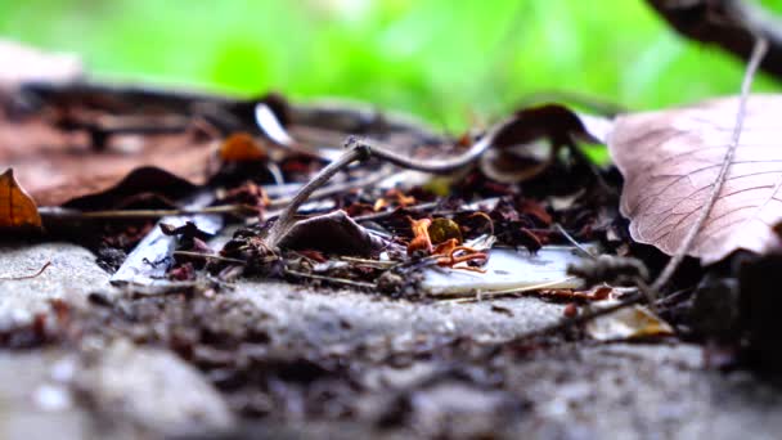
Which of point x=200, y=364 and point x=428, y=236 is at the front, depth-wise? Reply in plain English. Of point x=200, y=364 and point x=428, y=236, nearest the camera position is point x=200, y=364.
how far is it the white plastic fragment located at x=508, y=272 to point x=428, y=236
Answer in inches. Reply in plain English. The real-world distance between the white plastic fragment located at x=508, y=272 and point x=428, y=236 is approximately 1.0 inches.
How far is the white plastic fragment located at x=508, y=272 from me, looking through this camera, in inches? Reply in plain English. In camera coordinates, the white plastic fragment located at x=508, y=272 has a depth of 10.4 inches.
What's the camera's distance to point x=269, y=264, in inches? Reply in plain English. From the viewpoint of this photo, point x=269, y=264 is 10.0 inches away.
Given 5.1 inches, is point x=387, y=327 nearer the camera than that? no
